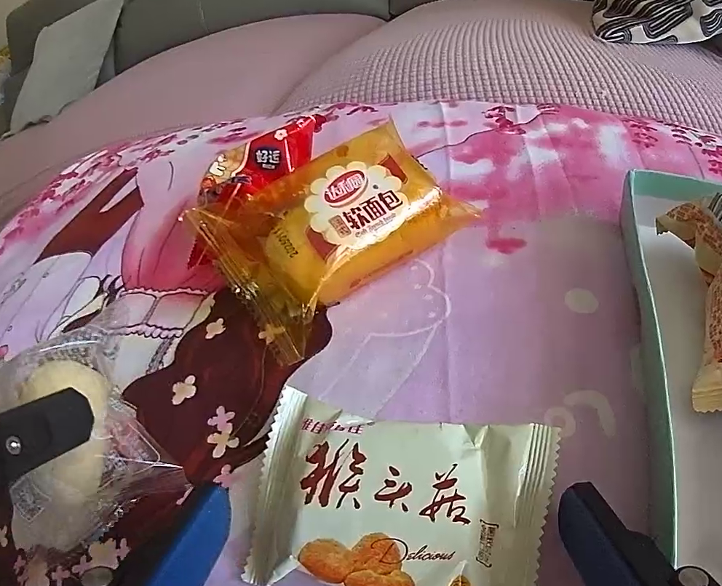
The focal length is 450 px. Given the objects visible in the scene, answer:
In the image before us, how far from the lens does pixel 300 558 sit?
112 mm

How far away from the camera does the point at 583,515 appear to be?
0.272ft

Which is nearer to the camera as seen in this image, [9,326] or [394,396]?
[394,396]

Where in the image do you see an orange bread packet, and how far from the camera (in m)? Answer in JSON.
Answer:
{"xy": [354, 226], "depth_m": 0.167}

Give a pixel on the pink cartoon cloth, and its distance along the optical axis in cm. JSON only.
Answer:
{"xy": [455, 320], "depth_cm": 16.6}

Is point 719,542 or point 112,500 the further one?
point 112,500

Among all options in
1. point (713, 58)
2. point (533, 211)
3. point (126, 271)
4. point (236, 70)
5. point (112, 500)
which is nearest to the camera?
point (112, 500)

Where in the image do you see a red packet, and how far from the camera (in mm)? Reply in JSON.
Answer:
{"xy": [266, 161], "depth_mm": 206}

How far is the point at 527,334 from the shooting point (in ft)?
0.509

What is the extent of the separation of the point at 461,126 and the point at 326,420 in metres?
0.212

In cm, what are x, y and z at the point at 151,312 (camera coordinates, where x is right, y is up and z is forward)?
(-10.5, -0.7, 20.8)

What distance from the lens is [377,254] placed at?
0.576 ft

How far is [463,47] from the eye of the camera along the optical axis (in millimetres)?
392

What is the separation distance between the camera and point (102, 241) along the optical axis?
254mm

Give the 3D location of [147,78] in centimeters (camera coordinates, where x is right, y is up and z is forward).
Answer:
(-40.1, 41.8, 70.8)

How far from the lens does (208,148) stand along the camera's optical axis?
0.330 meters

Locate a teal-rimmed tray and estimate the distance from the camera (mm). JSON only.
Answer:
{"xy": [645, 284], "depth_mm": 130}

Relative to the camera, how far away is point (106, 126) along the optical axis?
56.1cm

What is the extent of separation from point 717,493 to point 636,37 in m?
0.439

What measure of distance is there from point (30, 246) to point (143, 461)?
10.24 inches

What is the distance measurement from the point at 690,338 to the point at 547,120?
0.603ft
